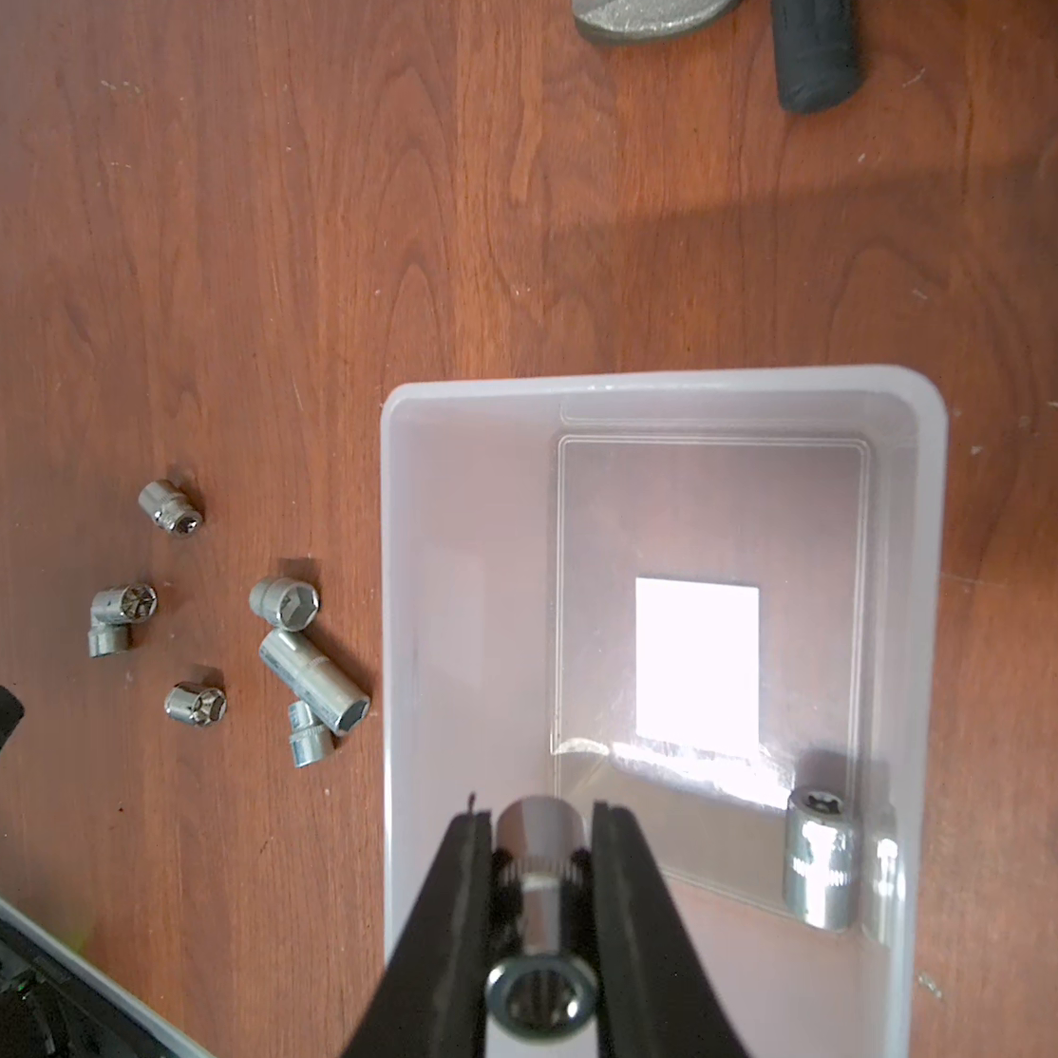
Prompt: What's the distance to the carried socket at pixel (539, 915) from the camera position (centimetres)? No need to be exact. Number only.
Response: 7

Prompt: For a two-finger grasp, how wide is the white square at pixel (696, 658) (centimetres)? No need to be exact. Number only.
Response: 4

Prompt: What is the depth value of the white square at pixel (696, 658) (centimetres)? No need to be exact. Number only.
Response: 18

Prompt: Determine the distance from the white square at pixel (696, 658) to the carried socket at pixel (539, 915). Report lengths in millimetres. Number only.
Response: 119

